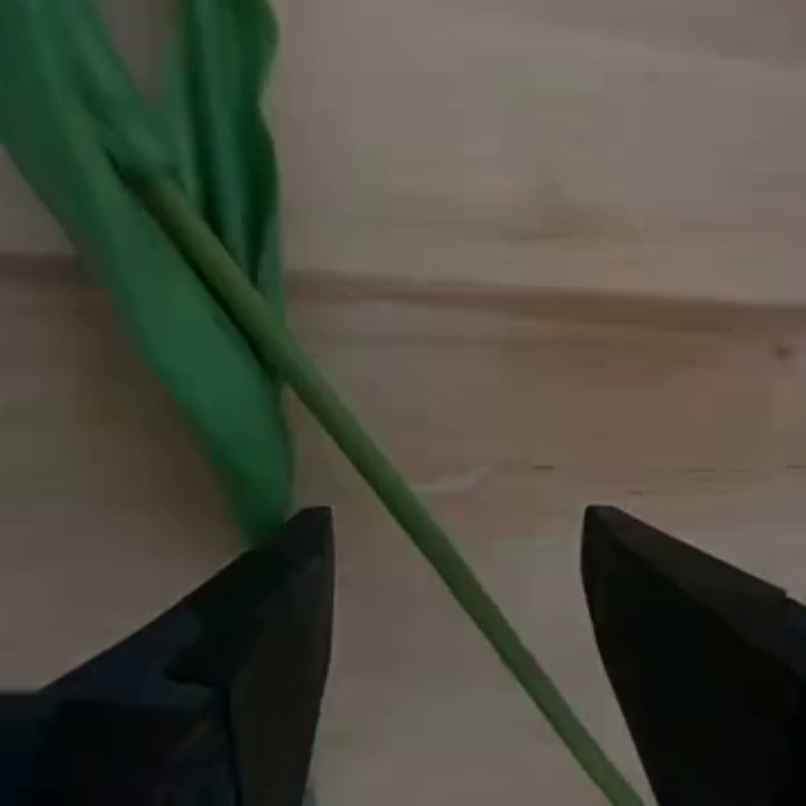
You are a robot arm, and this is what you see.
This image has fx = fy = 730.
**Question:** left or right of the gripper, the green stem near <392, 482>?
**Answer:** left

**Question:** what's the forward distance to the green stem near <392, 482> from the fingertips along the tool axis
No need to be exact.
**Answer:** 0.02 m

